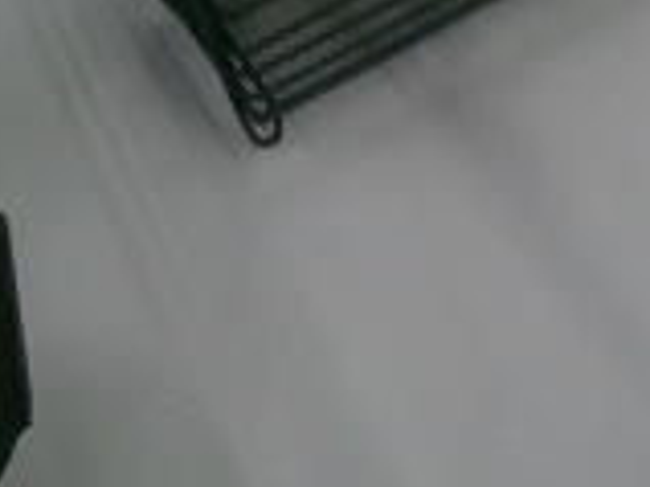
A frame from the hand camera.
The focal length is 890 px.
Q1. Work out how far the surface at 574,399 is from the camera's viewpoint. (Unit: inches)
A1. Looks like 9.8in.

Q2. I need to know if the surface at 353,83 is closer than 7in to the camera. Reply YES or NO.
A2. NO

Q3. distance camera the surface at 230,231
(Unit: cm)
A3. It's 27.8cm away.

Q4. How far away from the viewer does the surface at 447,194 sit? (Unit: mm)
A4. About 278mm from the camera.

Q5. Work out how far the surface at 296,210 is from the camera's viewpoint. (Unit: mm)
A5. Its depth is about 280mm.

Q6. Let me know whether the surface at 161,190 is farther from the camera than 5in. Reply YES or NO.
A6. YES

